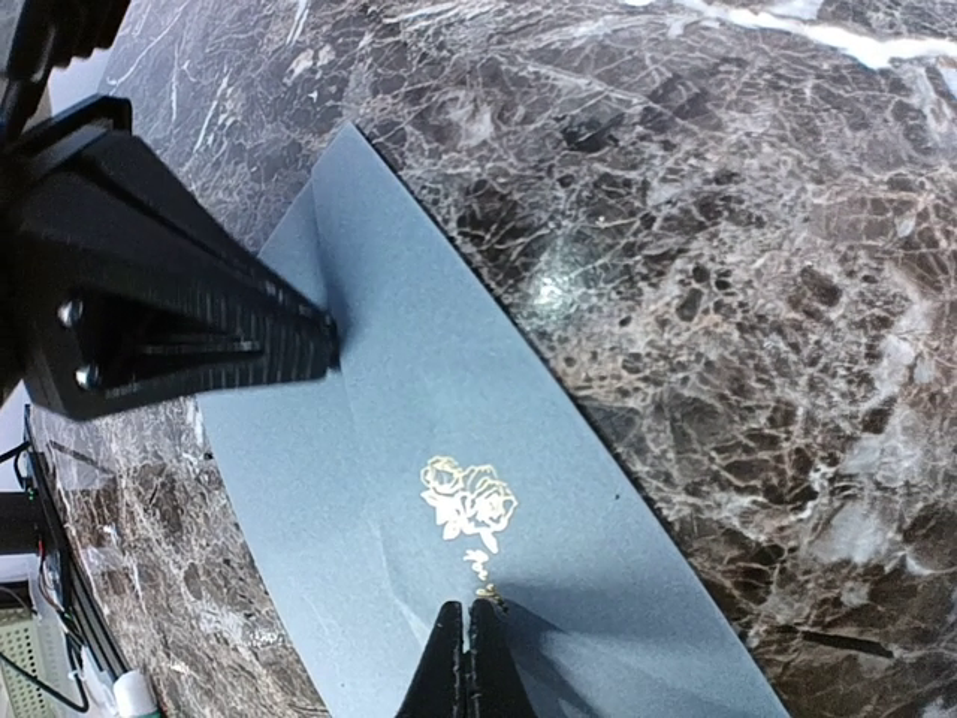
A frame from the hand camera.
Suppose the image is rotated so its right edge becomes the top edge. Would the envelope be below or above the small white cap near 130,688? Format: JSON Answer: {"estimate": "above"}
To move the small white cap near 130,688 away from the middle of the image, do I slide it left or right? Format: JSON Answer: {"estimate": "left"}
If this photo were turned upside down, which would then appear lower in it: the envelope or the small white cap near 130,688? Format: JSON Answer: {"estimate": "the envelope"}
